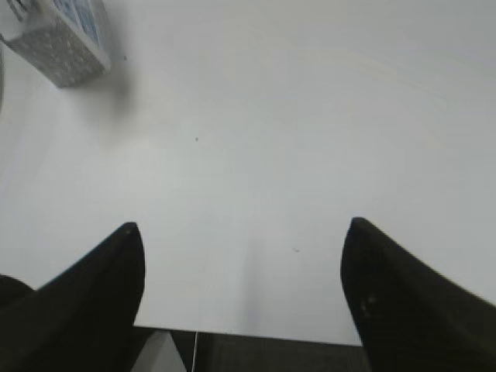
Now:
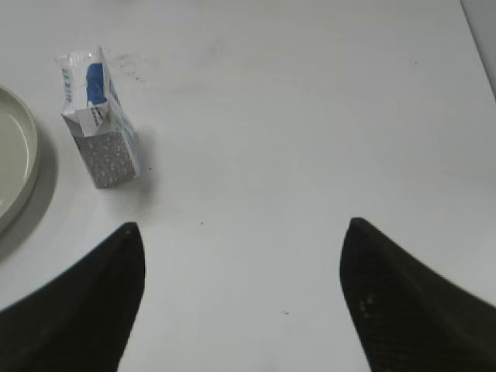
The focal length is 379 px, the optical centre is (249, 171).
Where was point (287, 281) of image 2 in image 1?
[298, 210]
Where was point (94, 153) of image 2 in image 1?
[34, 53]
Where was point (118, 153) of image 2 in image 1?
[70, 50]
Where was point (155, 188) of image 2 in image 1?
[131, 89]
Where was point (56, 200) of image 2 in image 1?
[10, 106]
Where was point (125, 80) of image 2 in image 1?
out of view
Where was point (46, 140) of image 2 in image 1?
out of view
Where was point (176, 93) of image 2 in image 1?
out of view
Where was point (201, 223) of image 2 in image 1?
[193, 138]
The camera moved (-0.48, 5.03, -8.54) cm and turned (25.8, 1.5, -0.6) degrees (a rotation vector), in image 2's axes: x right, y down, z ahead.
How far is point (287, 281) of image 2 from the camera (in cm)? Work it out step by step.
Same point in image 1: (298, 210)
Lens distortion: small
Corrected for the turn = (298, 210) rotated by (-25.8, -1.5, 0.6) degrees = (294, 405)
Shift in y = 405 - 281 = 124 px
Pixels from centre = 405 - 171 = 234 px
Depth = (focal length × move down - pixels from centre × move ahead) / shift = (379 × 5.03 - 234 × (-8.54)) / 124 = (1906.37 - (-1998.36)) / 124 = 3904.73 / 124 = 31.5 cm
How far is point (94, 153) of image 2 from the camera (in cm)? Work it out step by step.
Same point in image 1: (34, 53)
Lens distortion: small
Corrected for the turn = (34, 53) rotated by (-25.8, -1.5, 0.6) degrees = (29, 225)
Shift in y = 225 - 153 = 72 px
Pixels from centre = 225 - 171 = 54 px
Depth = (focal length × move down - pixels from centre × move ahead) / shift = (379 × 5.03 - 54 × (-8.54)) / 72 = (1906.37 - (-461.16)) / 72 = 2367.53 / 72 = 32.9 cm
